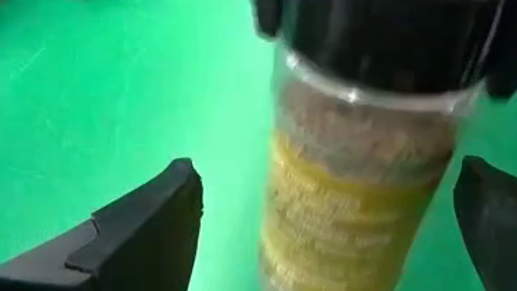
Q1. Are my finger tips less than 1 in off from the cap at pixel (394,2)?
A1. no

